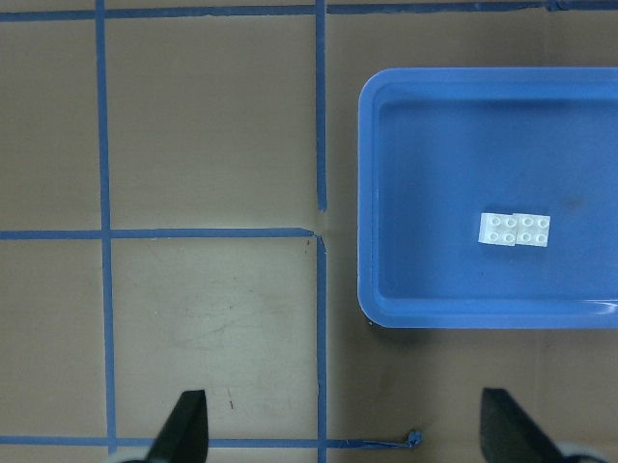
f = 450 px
Centering the tool tip on the white block at (498, 227) calls for a sideways translation of 7.1 inches to the right.
Along the gripper's pointing direction, the white block at (498, 227) lies ahead of the fingertips by 12.3 inches.
